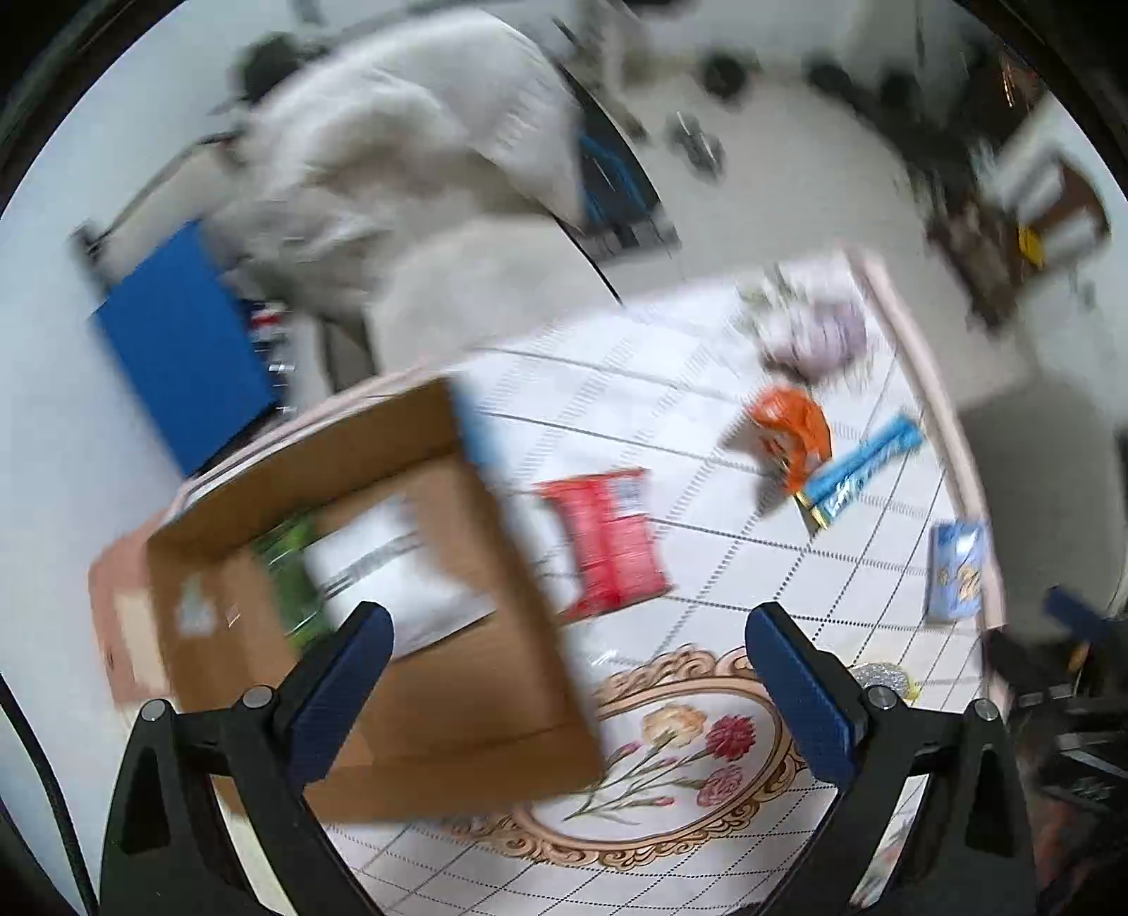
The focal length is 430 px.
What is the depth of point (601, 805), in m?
0.29
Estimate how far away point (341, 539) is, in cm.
27.8
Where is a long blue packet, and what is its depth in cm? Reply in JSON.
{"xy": [864, 462], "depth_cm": 31.9}
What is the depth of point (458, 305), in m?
0.69
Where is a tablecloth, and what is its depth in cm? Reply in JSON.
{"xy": [706, 395], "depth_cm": 34.3}
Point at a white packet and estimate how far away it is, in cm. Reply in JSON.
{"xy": [394, 564], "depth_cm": 26.4}
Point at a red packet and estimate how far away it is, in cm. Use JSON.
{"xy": [610, 543], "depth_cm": 29.6}
